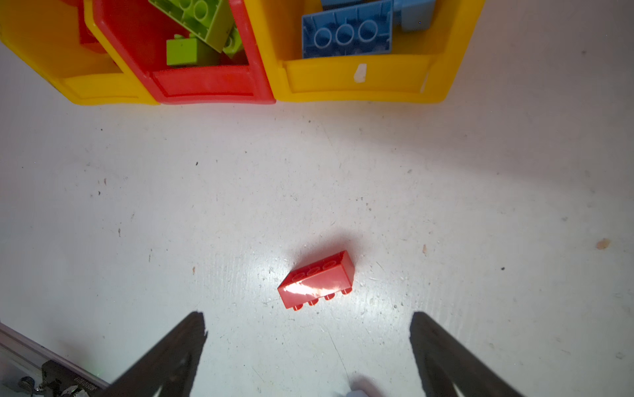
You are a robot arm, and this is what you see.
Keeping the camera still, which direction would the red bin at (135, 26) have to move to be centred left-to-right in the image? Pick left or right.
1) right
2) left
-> 1) right
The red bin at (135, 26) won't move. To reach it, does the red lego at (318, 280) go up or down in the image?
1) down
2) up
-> 2) up
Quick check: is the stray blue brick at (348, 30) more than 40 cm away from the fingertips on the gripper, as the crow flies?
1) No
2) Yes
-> 1) No
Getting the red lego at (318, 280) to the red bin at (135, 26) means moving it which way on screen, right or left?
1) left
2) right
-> 1) left
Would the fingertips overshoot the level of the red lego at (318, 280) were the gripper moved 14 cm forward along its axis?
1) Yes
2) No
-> 1) Yes
